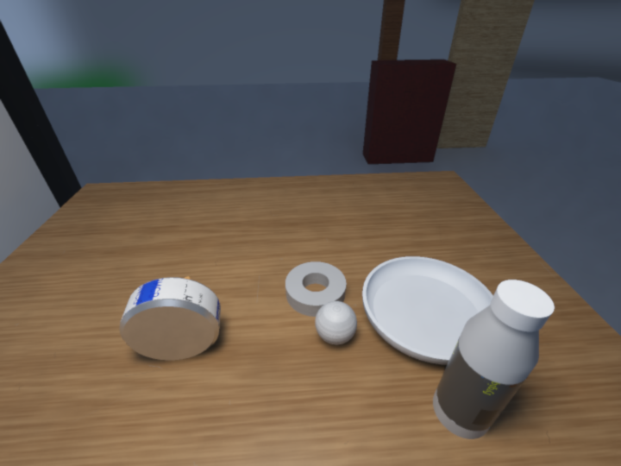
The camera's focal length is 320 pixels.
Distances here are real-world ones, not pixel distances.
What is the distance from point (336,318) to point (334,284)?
3 inches
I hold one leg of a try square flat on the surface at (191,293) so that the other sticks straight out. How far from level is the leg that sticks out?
55°
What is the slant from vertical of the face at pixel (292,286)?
90°
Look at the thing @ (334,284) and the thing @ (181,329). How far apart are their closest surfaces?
3 inches
